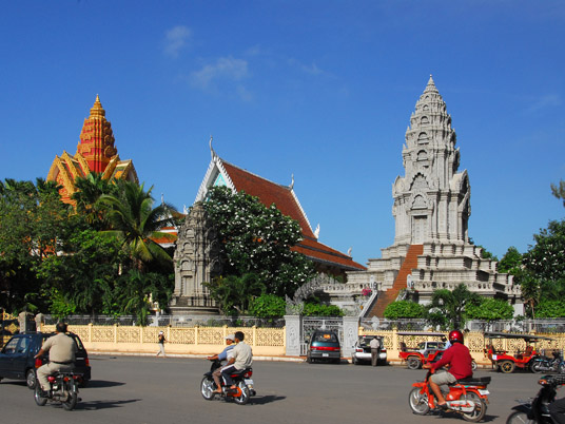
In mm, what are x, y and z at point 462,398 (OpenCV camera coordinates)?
(2487, 2574, 9852)

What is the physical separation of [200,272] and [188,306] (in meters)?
1.80

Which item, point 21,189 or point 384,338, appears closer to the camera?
point 384,338

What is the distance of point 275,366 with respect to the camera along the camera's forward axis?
22.1 m

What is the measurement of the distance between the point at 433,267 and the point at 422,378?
25.9m

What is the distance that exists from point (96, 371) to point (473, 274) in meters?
28.1

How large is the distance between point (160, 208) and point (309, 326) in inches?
515

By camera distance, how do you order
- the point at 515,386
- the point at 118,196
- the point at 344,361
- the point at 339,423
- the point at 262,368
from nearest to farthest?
the point at 339,423
the point at 515,386
the point at 262,368
the point at 344,361
the point at 118,196

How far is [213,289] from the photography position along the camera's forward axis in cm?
3237

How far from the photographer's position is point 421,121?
48.3 meters

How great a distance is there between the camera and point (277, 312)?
28312 mm

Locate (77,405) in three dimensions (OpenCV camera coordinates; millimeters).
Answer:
(-3201, 3020, 11117)

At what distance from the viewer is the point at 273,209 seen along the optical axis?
38875mm

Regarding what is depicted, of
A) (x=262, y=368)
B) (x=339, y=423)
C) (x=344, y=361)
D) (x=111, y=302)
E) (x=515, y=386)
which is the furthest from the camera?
(x=111, y=302)

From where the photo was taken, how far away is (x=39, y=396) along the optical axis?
10914mm

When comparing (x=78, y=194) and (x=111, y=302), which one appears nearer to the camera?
(x=111, y=302)

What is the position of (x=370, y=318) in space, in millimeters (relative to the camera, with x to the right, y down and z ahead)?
(4292, 5166, 34719)

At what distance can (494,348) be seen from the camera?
24484mm

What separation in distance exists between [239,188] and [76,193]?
14.4m

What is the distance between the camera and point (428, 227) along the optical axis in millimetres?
46344

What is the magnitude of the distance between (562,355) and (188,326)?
1505cm

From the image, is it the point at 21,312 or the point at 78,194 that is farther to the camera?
the point at 78,194

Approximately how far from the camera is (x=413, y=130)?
158 feet
